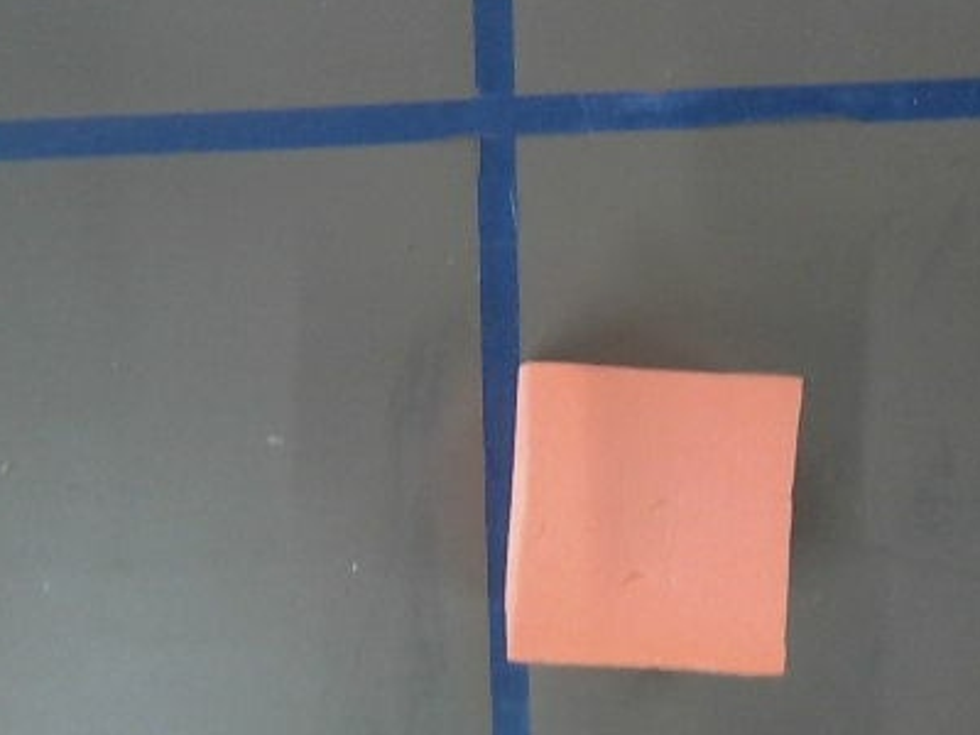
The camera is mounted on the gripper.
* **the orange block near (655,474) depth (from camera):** 23.7 cm
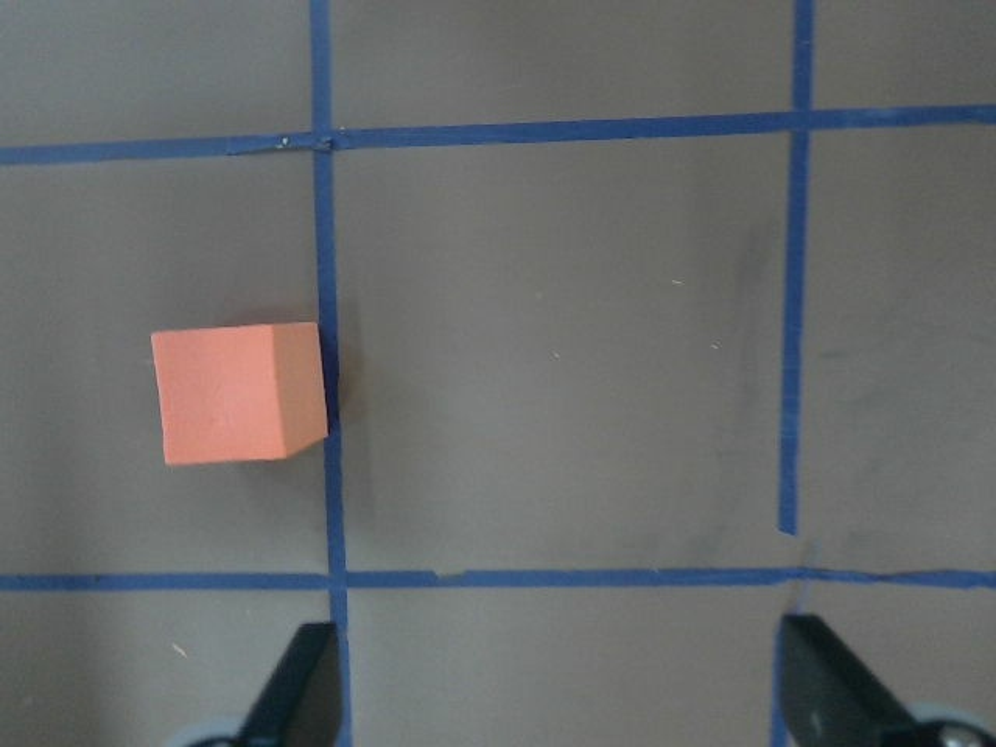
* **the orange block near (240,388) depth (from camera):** 33.1 cm
